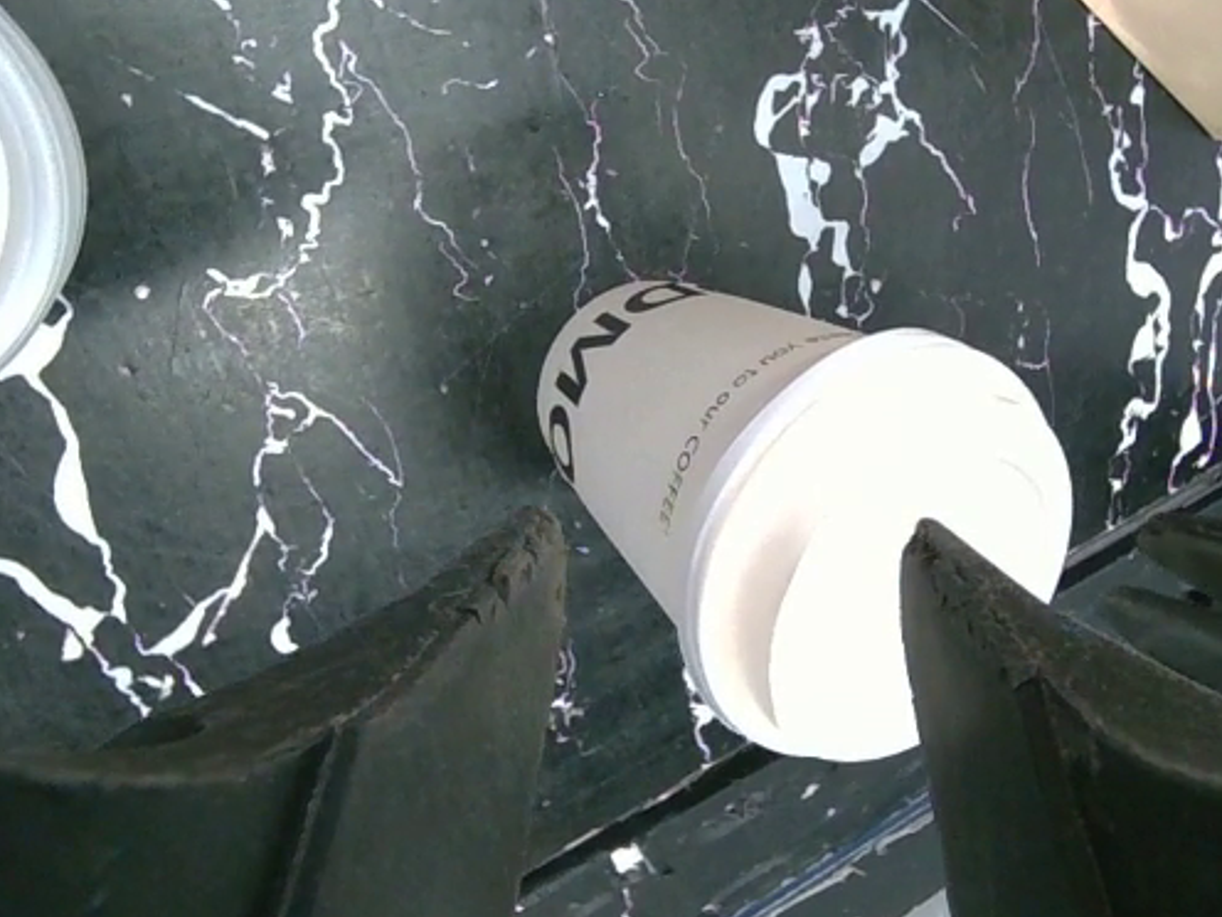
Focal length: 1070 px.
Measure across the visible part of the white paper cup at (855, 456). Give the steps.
Real size ≈ 7.9 cm
Opposite edges: (650, 588), (999, 365)
Size in pixels = √((999 - 650)² + (588 - 365)²) = 414 px
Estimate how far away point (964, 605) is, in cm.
10.3
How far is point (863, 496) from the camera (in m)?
0.188
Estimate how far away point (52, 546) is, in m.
0.229
